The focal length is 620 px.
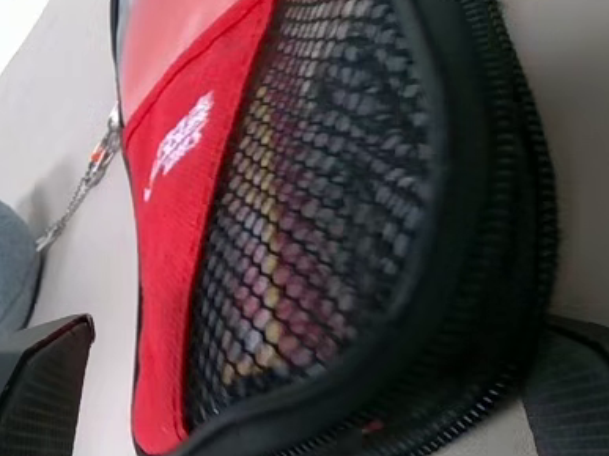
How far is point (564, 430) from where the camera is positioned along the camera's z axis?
0.287 feet

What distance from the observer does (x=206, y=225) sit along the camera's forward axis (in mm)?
125

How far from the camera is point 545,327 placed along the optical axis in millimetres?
92

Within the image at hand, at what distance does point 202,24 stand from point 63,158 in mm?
178

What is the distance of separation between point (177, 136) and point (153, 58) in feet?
0.15

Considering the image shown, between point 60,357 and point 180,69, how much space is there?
0.10 meters

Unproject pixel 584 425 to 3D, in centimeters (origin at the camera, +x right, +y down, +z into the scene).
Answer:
(3.6, 2.6, 8.3)

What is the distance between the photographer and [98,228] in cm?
26.2

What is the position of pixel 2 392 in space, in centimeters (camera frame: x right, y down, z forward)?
(-3.5, 1.9, 6.7)

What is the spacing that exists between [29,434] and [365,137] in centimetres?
6.3

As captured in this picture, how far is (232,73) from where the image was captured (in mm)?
141

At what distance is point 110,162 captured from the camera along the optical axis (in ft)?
0.89

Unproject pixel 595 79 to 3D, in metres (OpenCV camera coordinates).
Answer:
(0.051, -0.026, 0.119)

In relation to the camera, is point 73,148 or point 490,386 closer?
point 490,386

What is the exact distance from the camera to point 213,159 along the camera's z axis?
0.434ft

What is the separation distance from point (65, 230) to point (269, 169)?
203mm

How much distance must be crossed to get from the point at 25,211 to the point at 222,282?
263 millimetres

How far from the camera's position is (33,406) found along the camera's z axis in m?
0.07

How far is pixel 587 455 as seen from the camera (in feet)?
0.27
